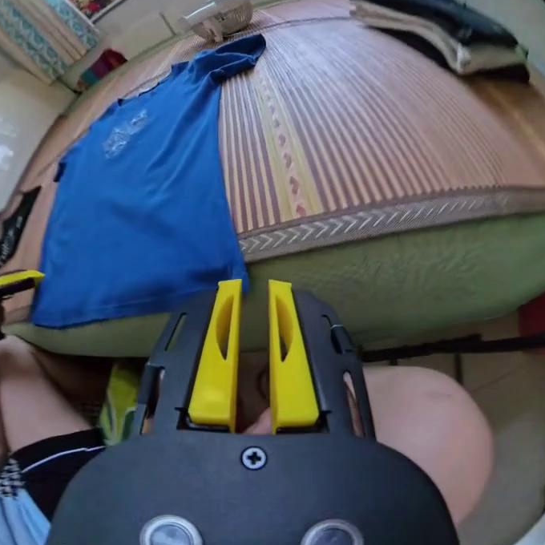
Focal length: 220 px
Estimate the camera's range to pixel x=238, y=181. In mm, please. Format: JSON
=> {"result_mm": 391}
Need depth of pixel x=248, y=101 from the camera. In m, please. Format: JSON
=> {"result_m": 0.472}
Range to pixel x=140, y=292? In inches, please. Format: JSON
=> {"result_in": 15.3}
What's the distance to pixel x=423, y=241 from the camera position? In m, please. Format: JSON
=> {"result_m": 0.285}
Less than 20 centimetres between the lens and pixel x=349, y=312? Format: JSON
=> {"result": false}
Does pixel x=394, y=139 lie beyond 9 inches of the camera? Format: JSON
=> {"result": true}
